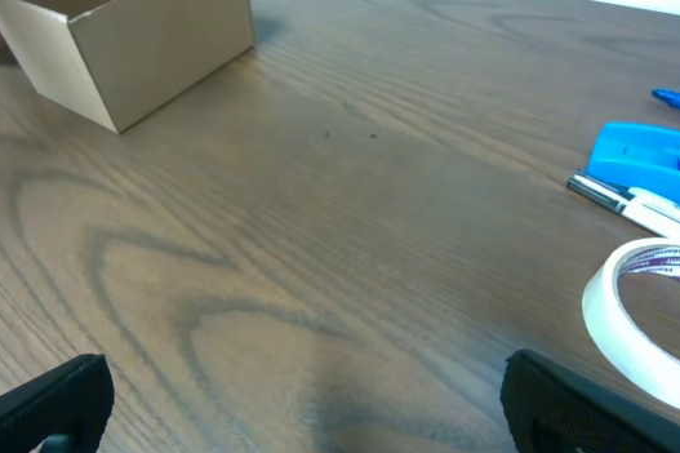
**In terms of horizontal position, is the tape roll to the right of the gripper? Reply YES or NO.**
YES.

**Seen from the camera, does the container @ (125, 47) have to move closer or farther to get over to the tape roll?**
closer

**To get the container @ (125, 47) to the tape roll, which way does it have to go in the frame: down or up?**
down

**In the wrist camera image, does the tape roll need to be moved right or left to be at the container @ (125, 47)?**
left

